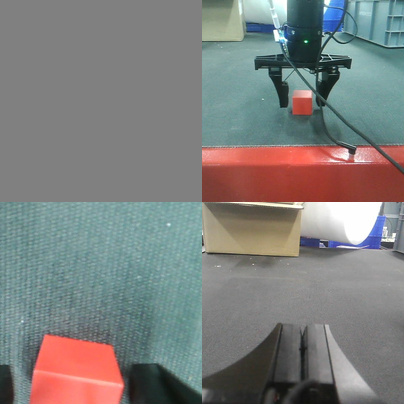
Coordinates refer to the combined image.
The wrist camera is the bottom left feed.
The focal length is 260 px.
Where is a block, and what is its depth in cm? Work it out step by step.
Location: (76, 392)
Edge pixels: (31, 388), (120, 400)
Apparent size = sqrt((120 - 31)^2 + (400 - 388)^2) = 90 px
Physical size: about 3.2 cm
Depth = focal length * physical size / apparent size = 260 * 3.2 / 90 = 9.2 cm
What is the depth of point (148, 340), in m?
0.111
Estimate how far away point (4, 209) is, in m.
0.097
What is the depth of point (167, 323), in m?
0.109
